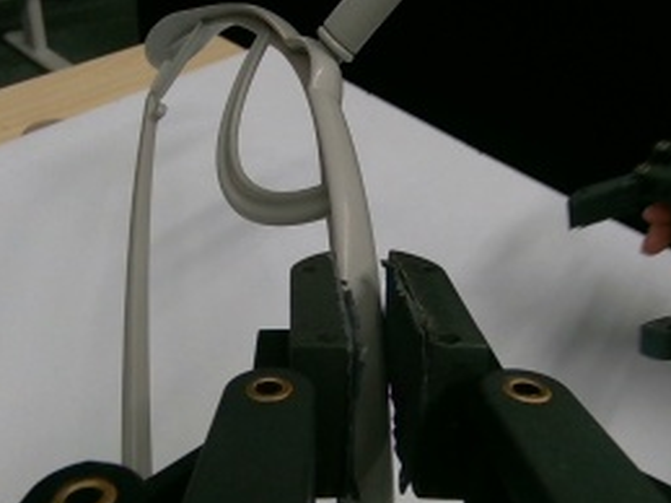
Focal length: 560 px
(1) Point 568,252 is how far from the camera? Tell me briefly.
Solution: Looks like 44.5 cm.
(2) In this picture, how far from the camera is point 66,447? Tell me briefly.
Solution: Roughly 26.1 cm from the viewpoint.
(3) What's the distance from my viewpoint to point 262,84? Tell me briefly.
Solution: I'd say 53.9 cm.
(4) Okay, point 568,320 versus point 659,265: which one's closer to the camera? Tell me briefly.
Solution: That would be point 568,320.
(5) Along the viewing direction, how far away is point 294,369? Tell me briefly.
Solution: That's 7.8 cm.
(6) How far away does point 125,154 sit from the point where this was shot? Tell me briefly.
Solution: That's 42.5 cm.
